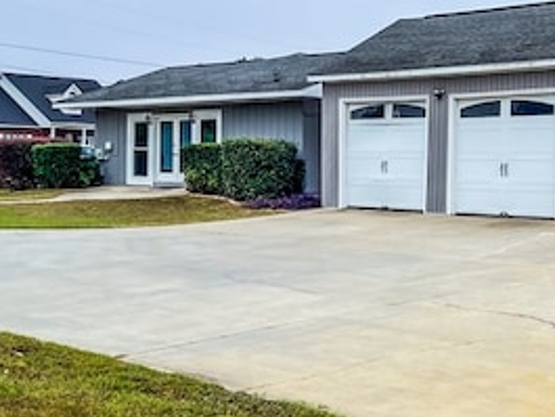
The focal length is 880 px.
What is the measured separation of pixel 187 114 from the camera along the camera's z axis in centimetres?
2455

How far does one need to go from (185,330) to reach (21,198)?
16.5m

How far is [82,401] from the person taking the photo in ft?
16.4

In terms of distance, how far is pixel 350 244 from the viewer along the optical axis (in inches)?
518

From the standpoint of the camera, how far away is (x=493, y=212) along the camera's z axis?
53.7 ft

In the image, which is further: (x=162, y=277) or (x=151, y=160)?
(x=151, y=160)

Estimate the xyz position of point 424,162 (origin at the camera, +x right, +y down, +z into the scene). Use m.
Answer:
(2.95, -0.93, 17.45)

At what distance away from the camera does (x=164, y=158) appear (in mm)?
25339

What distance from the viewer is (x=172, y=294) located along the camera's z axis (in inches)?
347

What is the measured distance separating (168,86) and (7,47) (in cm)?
3430

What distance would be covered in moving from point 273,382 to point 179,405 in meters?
0.75

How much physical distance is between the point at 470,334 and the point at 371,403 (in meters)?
2.07

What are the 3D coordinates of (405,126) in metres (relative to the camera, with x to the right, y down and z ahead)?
(2.62, -1.67, 17.77)

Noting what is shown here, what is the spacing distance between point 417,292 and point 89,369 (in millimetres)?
4056

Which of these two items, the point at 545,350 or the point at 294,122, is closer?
the point at 545,350

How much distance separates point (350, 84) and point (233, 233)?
5.52 m

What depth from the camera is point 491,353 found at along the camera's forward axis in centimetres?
610

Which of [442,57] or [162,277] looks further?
[442,57]

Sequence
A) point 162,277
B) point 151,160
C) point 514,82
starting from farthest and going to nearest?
point 151,160
point 514,82
point 162,277

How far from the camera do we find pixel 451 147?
16948 mm

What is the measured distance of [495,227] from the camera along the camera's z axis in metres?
14.9

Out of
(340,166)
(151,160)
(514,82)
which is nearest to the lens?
(514,82)

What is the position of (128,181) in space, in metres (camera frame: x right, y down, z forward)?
(-4.30, -0.82, 26.15)
